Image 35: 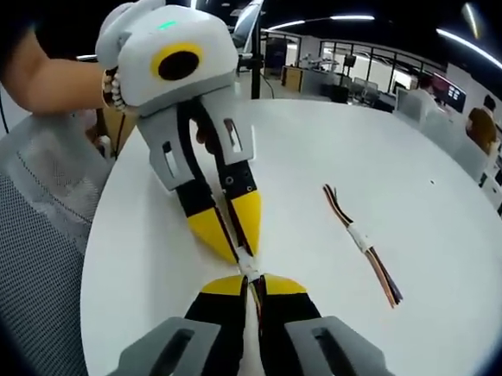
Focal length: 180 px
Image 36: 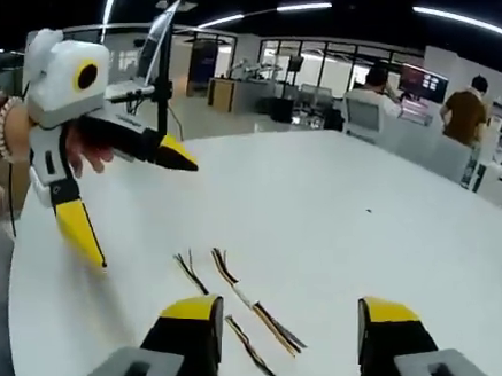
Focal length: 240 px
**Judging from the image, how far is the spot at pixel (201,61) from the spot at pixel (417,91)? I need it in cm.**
479.3 cm

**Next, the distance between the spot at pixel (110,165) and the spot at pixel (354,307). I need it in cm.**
53.5 cm

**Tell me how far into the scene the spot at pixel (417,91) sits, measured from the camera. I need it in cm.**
234.8 cm

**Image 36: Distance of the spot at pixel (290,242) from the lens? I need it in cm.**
32.3 cm

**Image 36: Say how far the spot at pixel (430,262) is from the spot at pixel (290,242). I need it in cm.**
23.0 cm

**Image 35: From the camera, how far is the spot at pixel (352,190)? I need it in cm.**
21.3 cm

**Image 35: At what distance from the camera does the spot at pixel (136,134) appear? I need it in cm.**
34.1 cm

